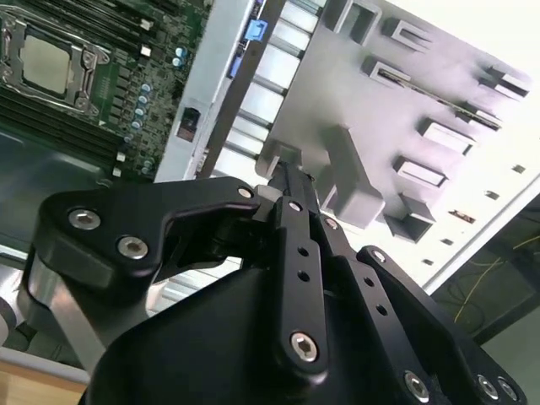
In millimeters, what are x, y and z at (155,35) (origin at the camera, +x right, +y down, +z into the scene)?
(-100, -146, 294)

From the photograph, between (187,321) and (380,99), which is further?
(380,99)

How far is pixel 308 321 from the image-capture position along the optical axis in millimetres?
72

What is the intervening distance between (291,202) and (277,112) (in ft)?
0.80

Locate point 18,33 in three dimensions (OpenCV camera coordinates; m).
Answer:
(-0.227, -0.151, 0.300)

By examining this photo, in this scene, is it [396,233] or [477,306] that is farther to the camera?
[477,306]

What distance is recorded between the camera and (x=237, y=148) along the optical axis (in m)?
0.38

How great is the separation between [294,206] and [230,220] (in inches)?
1.09

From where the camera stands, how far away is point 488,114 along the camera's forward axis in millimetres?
335

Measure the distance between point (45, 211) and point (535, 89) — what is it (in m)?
0.42

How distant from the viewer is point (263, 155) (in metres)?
0.37

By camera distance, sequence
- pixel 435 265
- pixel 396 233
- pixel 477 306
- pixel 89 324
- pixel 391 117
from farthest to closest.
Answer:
1. pixel 477 306
2. pixel 435 265
3. pixel 396 233
4. pixel 391 117
5. pixel 89 324

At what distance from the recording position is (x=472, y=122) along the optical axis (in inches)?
12.63

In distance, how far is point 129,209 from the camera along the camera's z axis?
0.276ft

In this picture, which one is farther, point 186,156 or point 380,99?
point 380,99

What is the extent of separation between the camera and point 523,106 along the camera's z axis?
0.34 metres

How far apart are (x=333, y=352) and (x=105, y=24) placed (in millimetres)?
334

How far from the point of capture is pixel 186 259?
0.350 ft

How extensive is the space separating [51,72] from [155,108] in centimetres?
10.0

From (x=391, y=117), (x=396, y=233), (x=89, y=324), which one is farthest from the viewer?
(x=396, y=233)

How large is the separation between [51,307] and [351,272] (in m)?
0.08

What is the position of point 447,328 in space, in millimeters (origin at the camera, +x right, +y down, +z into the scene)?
(51, 37, 95)

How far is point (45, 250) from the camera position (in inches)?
2.79
